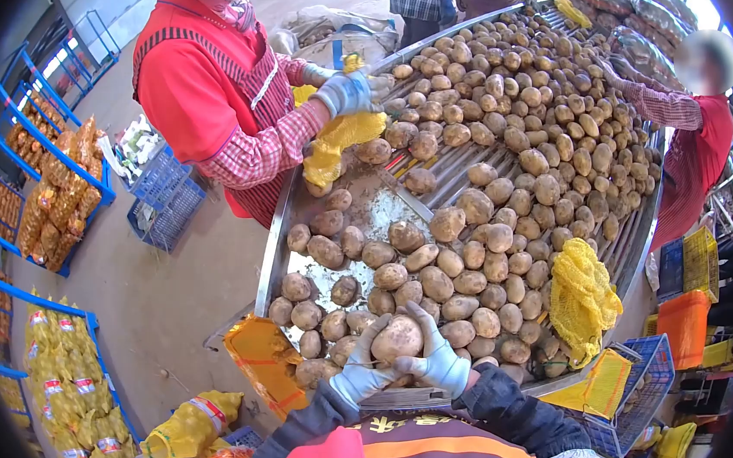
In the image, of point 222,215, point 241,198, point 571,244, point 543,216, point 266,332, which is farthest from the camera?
point 222,215

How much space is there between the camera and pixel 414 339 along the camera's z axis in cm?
34.3

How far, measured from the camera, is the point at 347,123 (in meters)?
0.498

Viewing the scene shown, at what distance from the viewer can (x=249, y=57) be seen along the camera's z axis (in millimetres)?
356

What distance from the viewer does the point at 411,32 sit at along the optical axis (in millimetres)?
1334

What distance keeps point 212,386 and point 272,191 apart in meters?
1.398

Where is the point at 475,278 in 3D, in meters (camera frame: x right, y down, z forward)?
(0.221, 0.102, 0.504)

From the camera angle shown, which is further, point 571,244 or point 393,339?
point 571,244

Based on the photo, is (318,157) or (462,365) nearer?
(462,365)

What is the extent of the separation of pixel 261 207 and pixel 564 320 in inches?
28.99

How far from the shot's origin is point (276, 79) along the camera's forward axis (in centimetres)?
43.6

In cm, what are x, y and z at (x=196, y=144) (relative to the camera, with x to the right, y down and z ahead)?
(-22.5, -11.2, 28.8)

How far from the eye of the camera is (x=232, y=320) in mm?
594

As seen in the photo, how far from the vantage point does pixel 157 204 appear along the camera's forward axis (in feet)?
3.958

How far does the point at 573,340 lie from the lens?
37.3 centimetres

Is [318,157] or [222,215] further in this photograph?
[222,215]

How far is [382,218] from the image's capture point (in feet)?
2.036

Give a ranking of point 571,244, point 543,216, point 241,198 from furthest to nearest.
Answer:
point 241,198 > point 543,216 > point 571,244

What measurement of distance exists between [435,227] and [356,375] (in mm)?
339

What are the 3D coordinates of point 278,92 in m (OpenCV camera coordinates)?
(-0.174, -0.269, 0.456)

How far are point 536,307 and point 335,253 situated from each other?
45.3 centimetres

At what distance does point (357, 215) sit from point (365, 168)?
12.1cm

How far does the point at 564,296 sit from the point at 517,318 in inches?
4.73
